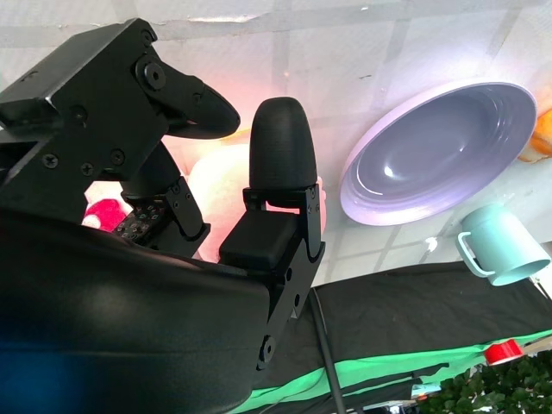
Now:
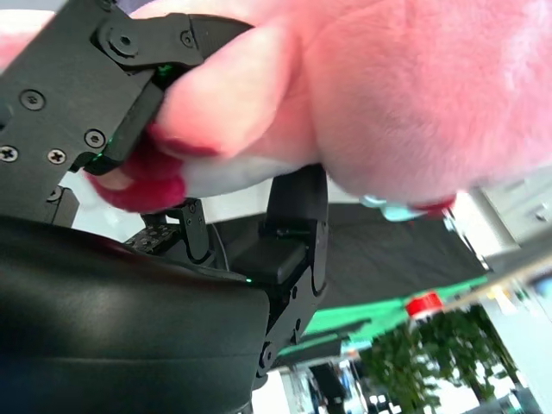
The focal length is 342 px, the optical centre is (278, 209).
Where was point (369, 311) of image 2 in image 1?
[449, 355]
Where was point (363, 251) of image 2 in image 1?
[442, 298]
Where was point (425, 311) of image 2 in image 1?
[504, 358]
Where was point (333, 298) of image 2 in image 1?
[414, 342]
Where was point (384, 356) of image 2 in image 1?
[443, 403]
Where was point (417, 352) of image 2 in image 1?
[481, 401]
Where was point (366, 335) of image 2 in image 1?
[437, 380]
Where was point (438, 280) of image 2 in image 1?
[517, 328]
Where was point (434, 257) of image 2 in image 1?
[510, 305]
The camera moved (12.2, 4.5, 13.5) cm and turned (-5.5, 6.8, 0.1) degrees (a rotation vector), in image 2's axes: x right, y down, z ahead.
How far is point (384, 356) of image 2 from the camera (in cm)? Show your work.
In image 1: (443, 403)
Lens distortion: small
Corrected for the turn = (443, 403) rotated by (5.5, -6.8, -0.1) degrees = (390, 354)
Disparity in x = 390 - 384 = 6 px, too small to triangulate
Estimated depth ~ 389.2 cm
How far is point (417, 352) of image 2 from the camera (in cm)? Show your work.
In image 1: (481, 401)
Lens distortion: small
Corrected for the turn = (481, 401) rotated by (5.5, -6.8, -0.1) degrees = (422, 350)
Disparity in x = 422 - 417 = 5 px, too small to triangulate
Estimated depth ~ 387.1 cm
